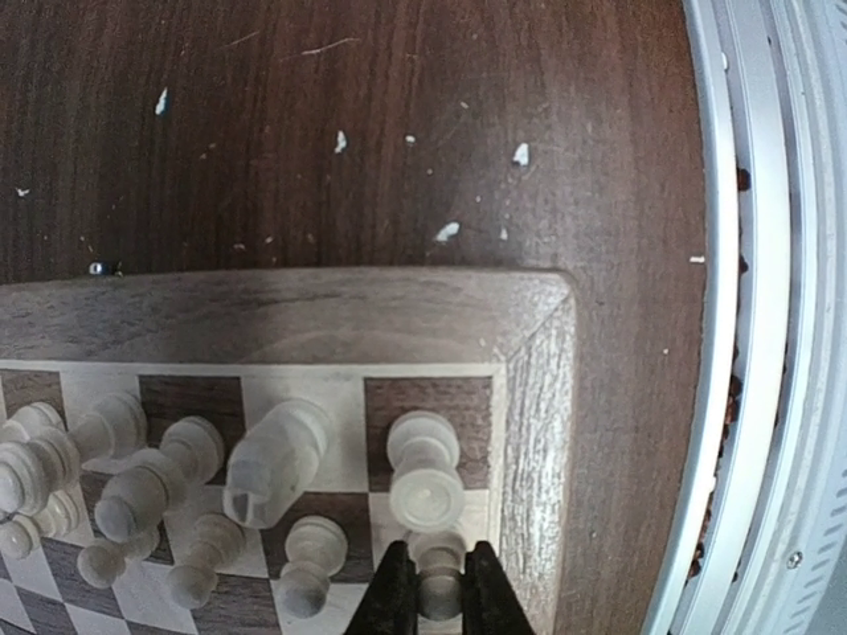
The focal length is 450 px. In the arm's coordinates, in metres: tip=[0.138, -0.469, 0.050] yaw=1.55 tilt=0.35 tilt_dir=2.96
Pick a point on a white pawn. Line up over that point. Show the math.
White pawn: at (428, 490)
Spot straight below the gripper: (440, 561)
Offset right in the picture: about -0.003 m
Offset up in the picture: about 0.027 m
Picture right, in the arm's axes = (cos(yaw), sin(yaw)) = (cos(1.55), sin(1.55)) = (0.021, 1.000)
Picture up, in the arm's axes = (-sin(yaw), cos(yaw)) = (-1.000, 0.021)
Move = offset right * picture right + offset up * picture up = -0.003 * (0.021, 1.000) + 0.027 * (-1.000, 0.021) = (-0.027, -0.002) m
New position = tip + move = (0.138, -0.469) + (-0.027, -0.002) = (0.111, -0.471) m
Length of the move = sqrt((-0.027)^2 + (-0.002)^2) = 0.027 m
Lined up before moving (within 0.02 m)? 0.027 >= 0.02, so no
